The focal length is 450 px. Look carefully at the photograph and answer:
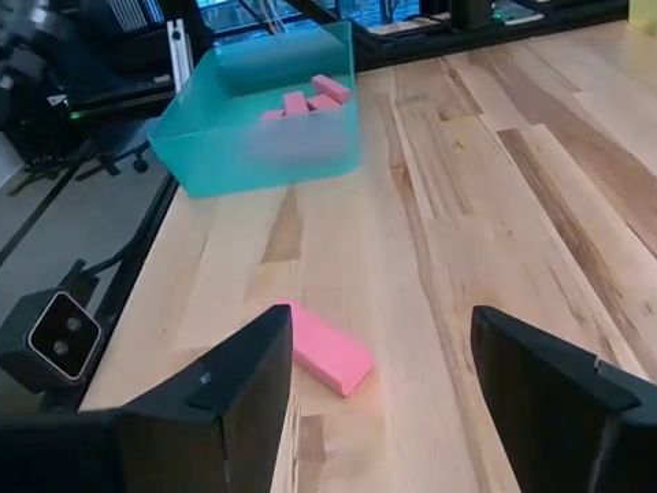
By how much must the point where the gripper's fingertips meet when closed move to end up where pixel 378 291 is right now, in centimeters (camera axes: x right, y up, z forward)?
(1.7, -1.1, 18.2)

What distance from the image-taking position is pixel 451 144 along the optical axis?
1.335ft

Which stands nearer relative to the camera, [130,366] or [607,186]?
[130,366]

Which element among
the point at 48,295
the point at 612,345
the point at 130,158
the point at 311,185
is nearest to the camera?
the point at 612,345

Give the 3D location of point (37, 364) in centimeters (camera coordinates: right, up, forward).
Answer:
(-16.1, -6.6, 25.4)

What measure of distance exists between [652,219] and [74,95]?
0.735 metres

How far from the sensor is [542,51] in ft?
1.718

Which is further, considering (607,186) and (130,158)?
(130,158)

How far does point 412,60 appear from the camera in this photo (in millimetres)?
583

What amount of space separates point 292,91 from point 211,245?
0.948 feet

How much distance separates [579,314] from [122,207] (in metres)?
2.372

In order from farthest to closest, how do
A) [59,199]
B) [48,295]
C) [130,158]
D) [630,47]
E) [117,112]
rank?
[130,158] > [59,199] > [117,112] > [630,47] > [48,295]

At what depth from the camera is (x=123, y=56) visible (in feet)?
7.460

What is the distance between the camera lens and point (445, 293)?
27.6cm

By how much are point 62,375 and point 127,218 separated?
2.100 meters

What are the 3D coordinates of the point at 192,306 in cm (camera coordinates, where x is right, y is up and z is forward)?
(-9.6, -4.2, 31.9)

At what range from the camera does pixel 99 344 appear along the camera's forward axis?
29.8 cm

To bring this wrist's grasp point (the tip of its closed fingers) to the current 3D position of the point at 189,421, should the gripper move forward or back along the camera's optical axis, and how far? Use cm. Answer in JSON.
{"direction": "back", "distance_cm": 5.3}

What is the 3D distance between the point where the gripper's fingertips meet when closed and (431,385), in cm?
14.1

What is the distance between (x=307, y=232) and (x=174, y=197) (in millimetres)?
163

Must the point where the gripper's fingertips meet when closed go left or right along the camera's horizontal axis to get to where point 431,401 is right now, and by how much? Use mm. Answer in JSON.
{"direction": "right", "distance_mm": 37}

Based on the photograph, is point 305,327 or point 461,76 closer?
point 305,327

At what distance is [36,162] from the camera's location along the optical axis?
3.023m

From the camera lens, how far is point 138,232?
1.342 ft

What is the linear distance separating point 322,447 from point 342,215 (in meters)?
0.188

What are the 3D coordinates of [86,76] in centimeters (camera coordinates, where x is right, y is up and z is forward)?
(-119.5, 84.6, 225.1)

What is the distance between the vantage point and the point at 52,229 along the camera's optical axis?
2.283m
